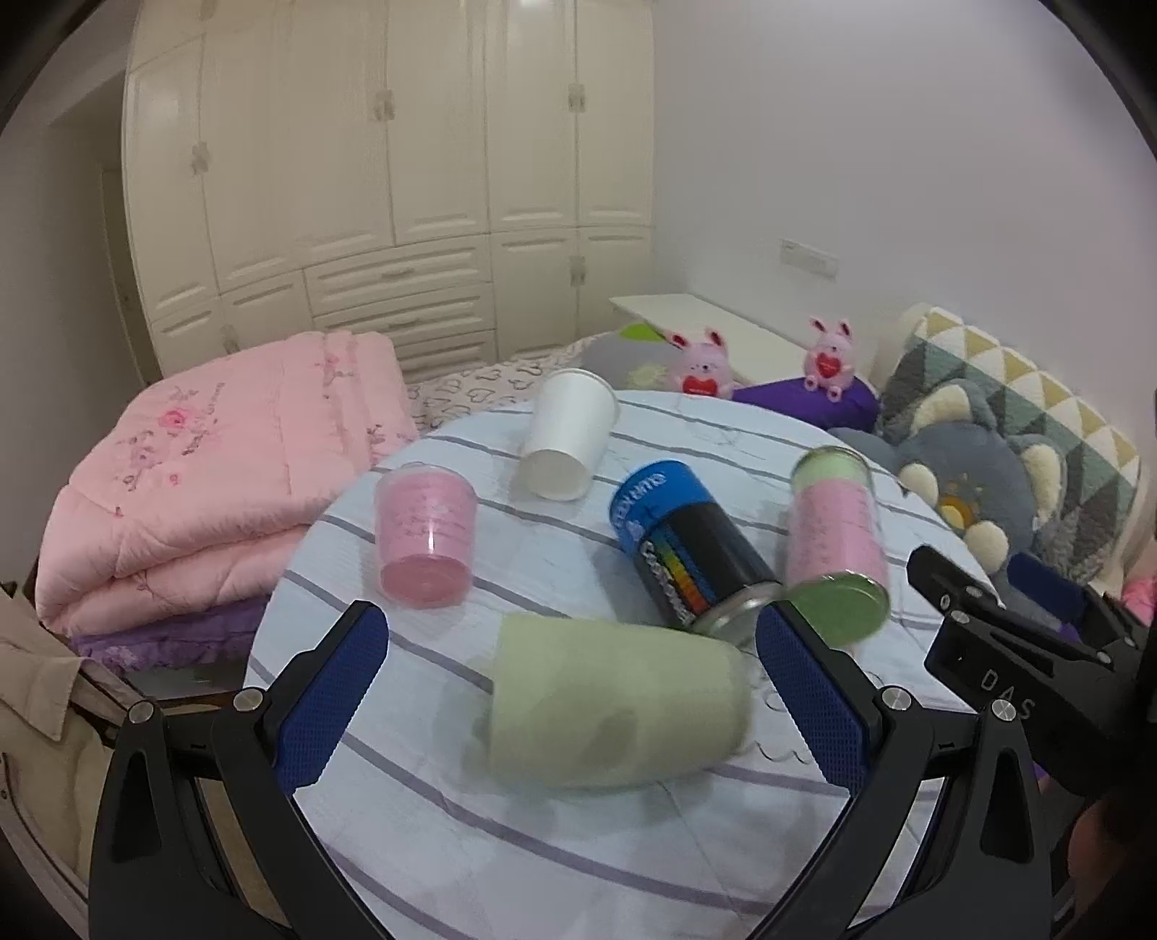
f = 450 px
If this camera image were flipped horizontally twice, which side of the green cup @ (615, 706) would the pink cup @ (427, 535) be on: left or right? left
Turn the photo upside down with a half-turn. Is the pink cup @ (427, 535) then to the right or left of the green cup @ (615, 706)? right
